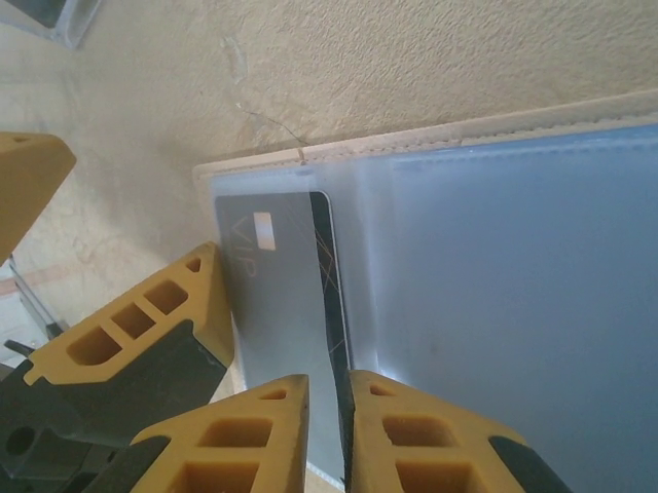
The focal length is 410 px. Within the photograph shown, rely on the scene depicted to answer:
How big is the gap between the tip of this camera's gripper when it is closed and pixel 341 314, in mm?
20

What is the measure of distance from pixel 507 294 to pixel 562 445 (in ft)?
0.109

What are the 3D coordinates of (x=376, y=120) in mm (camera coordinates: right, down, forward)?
(11, -28, 90)

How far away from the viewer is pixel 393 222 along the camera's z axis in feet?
0.292

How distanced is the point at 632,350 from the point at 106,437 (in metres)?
0.110

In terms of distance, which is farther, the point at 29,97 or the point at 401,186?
the point at 29,97

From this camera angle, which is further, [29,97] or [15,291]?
[15,291]

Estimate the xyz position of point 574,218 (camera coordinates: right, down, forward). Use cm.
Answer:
(4.1, -0.4, 6.6)

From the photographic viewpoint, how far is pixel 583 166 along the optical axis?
0.208 feet

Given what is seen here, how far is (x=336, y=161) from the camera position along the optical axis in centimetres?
10.0

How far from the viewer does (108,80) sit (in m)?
0.183

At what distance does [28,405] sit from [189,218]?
88 millimetres

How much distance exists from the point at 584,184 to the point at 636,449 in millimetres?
48

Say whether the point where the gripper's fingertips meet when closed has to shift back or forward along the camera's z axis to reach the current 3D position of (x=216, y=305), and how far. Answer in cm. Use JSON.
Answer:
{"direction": "forward", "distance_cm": 3.2}

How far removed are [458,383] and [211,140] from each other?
4.22 inches

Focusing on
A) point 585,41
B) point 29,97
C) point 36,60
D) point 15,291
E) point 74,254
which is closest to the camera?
point 585,41

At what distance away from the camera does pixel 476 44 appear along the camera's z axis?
0.235ft

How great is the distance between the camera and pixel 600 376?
0.069 m

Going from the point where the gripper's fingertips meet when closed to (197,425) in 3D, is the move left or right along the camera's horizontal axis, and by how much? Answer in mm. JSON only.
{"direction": "left", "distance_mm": 22}

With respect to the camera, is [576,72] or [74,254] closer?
[576,72]

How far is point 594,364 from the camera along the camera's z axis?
69 mm

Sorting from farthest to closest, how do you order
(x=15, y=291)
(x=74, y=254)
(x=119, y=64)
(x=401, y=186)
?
(x=15, y=291) → (x=74, y=254) → (x=119, y=64) → (x=401, y=186)

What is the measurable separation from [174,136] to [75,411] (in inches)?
4.04

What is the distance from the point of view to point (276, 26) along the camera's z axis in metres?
0.104

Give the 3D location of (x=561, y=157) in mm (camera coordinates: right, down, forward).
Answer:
(38, -14, 65)

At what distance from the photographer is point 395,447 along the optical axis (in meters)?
0.061

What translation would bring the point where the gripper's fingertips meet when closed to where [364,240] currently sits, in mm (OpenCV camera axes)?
(8, -35, 1)
